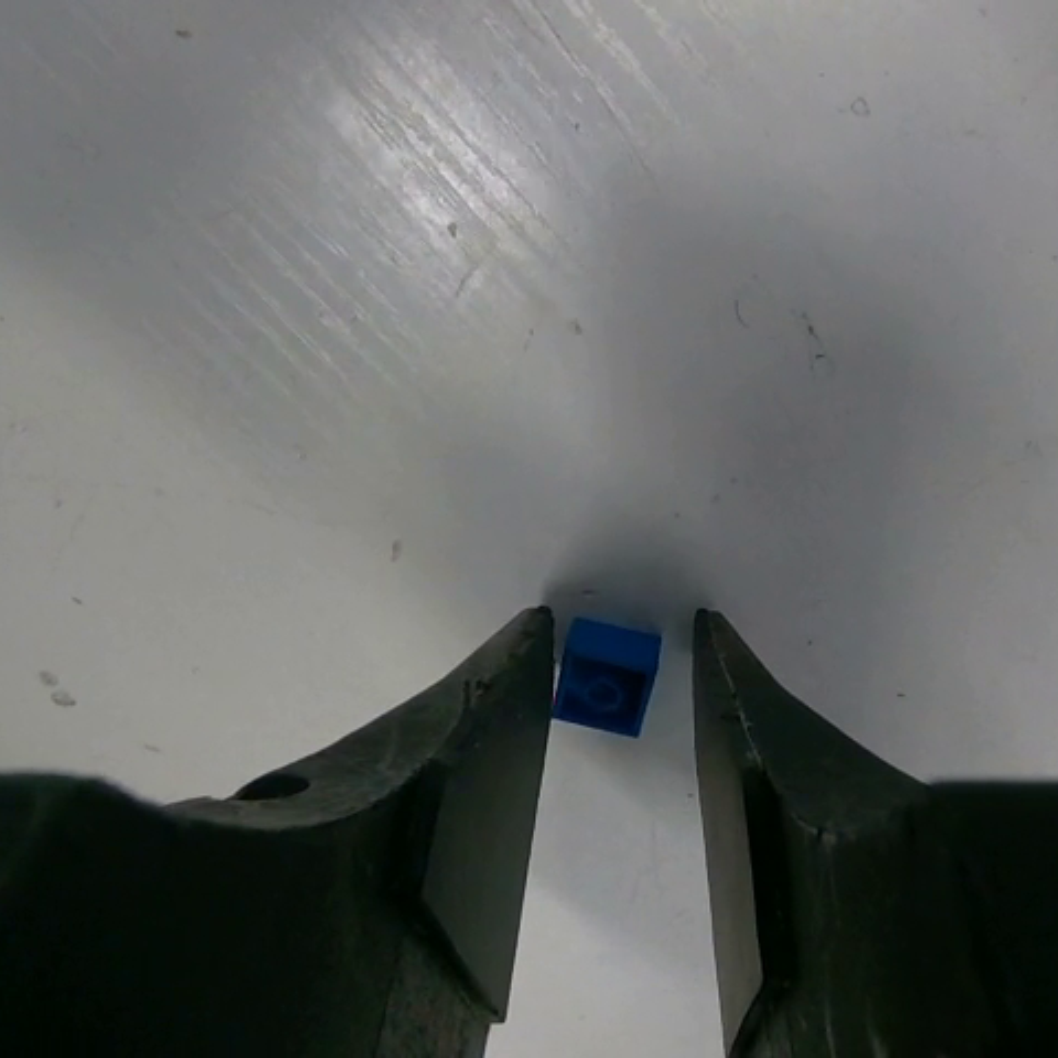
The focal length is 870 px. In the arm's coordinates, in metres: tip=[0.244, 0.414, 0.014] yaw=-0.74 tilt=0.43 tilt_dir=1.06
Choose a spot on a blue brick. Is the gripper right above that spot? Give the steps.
Blue brick: at (605, 675)
Spot straight below the gripper: (619, 631)
Gap right in the picture ~ -0.002 m
Gap up in the picture ~ -0.006 m
Picture right, in the arm's axes = (cos(yaw), sin(yaw)) = (cos(-0.74), sin(-0.74)) = (0.738, -0.674)
Picture up, in the arm's axes = (-sin(yaw), cos(yaw)) = (0.674, 0.738)
Move = gap right * picture right + gap up * picture up = -0.002 * (0.738, -0.674) + (-0.006) * (0.674, 0.738) = (-0.006, -0.003) m
Target = tip + move = (0.244, 0.414) + (-0.006, -0.003) = (0.238, 0.411) m
Length of the move = sqrt((-0.006)**2 + (-0.003)**2) = 0.007 m
Lined up (within 0.02 m)? 0.007 < 0.02, so yes
